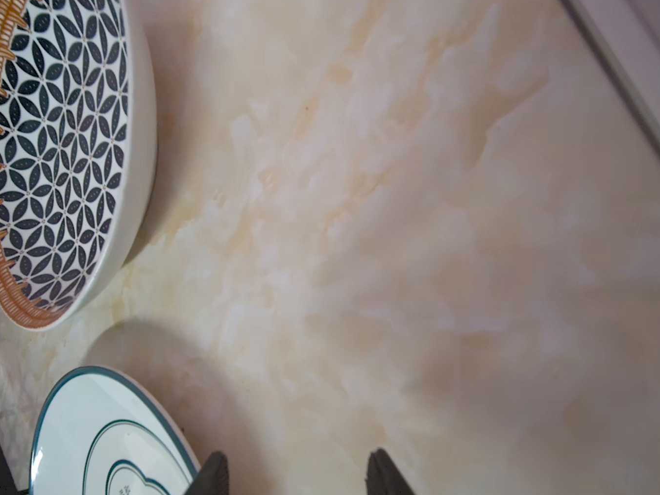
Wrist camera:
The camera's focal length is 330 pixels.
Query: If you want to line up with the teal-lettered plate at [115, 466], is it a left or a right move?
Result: left
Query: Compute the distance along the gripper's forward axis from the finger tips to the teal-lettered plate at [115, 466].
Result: 3.0 in
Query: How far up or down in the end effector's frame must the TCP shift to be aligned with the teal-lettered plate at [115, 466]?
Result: down: 4.1 in
